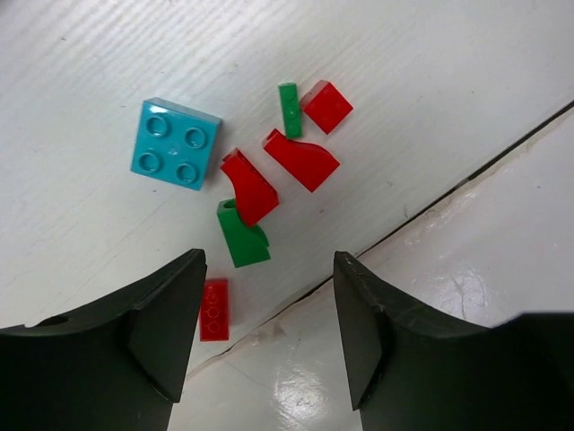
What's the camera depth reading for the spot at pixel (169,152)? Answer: About 152 millimetres.
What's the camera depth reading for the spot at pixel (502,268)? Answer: About 208 millimetres.
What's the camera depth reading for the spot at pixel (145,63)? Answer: About 155 millimetres.
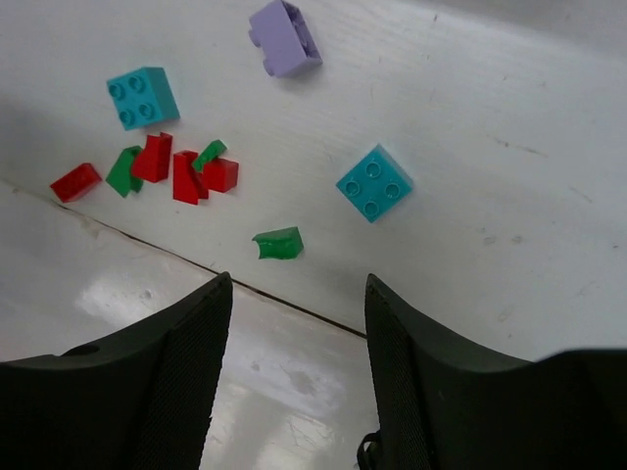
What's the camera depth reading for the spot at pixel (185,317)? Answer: About 99 millimetres.
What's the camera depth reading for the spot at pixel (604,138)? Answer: About 197 millimetres.
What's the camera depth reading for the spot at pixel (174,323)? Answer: About 95 millimetres.
